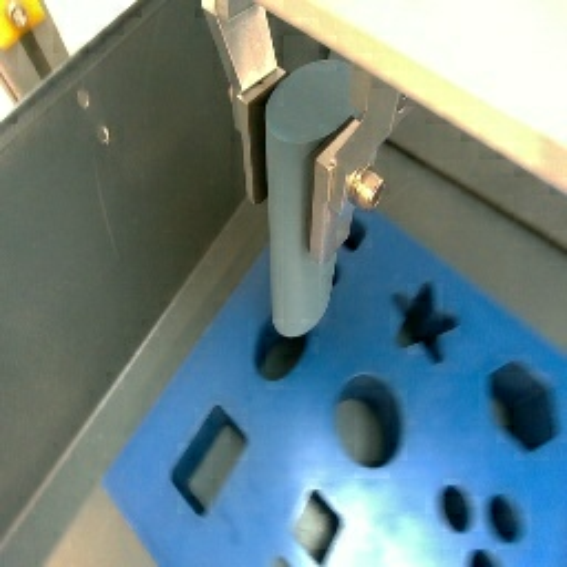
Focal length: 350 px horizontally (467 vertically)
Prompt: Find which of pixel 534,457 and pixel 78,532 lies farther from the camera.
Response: Pixel 78,532

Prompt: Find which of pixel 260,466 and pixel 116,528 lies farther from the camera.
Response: Pixel 116,528

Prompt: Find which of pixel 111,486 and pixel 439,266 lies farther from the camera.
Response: Pixel 439,266

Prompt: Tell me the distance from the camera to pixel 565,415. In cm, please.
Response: ~21.3 cm

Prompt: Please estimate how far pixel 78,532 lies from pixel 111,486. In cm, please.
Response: ~6.6 cm

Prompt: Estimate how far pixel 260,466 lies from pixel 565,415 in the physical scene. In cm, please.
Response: ~19.1 cm

